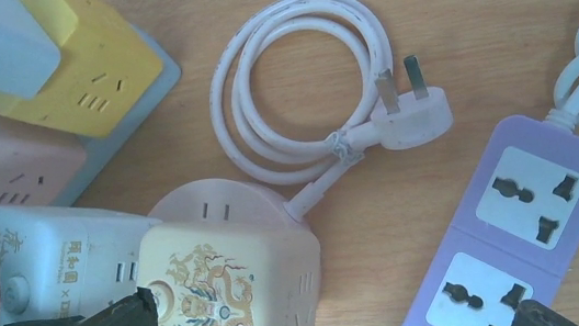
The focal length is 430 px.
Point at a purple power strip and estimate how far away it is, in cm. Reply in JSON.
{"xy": [521, 222], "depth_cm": 17.7}
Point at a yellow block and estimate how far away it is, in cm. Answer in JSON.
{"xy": [106, 69], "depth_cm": 21.2}
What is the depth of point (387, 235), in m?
0.222
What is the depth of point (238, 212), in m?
0.217
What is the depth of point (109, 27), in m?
0.209
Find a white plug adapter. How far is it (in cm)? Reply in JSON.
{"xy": [230, 271], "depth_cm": 15.0}
